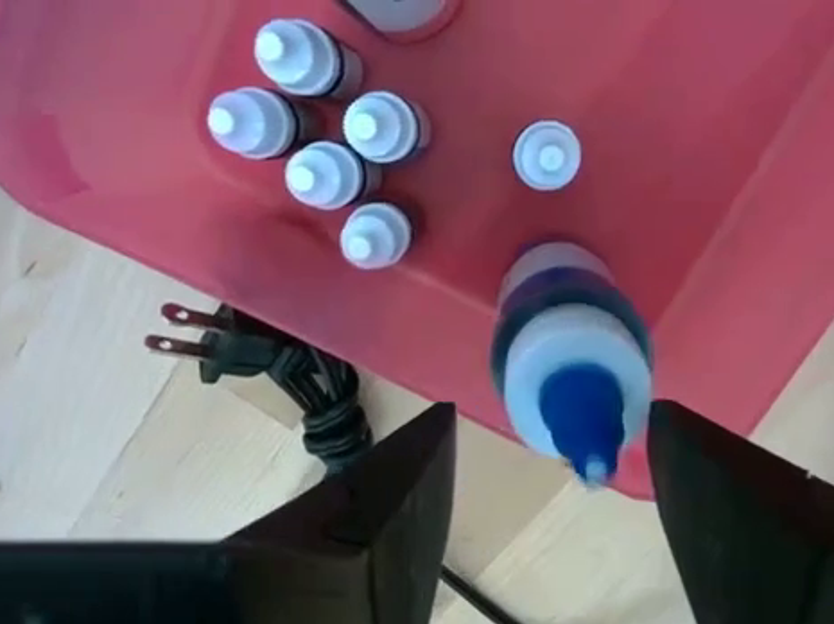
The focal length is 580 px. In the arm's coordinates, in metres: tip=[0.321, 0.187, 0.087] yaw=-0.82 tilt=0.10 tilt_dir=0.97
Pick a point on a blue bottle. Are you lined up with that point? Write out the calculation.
Blue bottle: pixel (569, 359)
Going straight down, the gripper lands at: (559, 428)
Error right in the image: about 0.002 m
Error up in the image: about 0.011 m
Image right, in the arm's axes = (cos(yaw), sin(yaw)) = (cos(-0.82), sin(-0.82)) = (0.682, -0.731)
Image up, in the arm's axes = (-sin(yaw), cos(yaw)) = (0.731, 0.682)
Move = error right * image right + error up * image up = 0.002 * (0.682, -0.731) + 0.011 * (0.731, 0.682) = (0.009, 0.006) m
Goal = tip + move = (0.321, 0.187) + (0.009, 0.006) = (0.330, 0.193) m
Distance to move = sqrt(0.009^2 + 0.006^2) = 0.011 m
Lined up (within 0.02 m)? 0.011 < 0.02, so yes
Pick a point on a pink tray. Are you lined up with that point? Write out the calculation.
Pink tray: pixel (788, 198)
Going straight down, the gripper lands at: (559, 428)
Error right in the image: about 0.080 m
Error up in the image: about 0.039 m
Image right, in the arm's axes = (cos(yaw), sin(yaw)) = (cos(-0.82), sin(-0.82)) = (0.682, -0.731)
Image up, in the arm's axes = (-sin(yaw), cos(yaw)) = (0.731, 0.682)
Move = error right * image right + error up * image up = 0.080 * (0.682, -0.731) + 0.039 * (0.731, 0.682) = (0.083, -0.032) m
Goal = tip + move = (0.321, 0.187) + (0.083, -0.032) = (0.404, 0.155) m
Distance to move = sqrt(0.083^2 + (-0.032)^2) = 0.089 m
Lined up (within 0.02 m)? 0.089 >= 0.02, so no
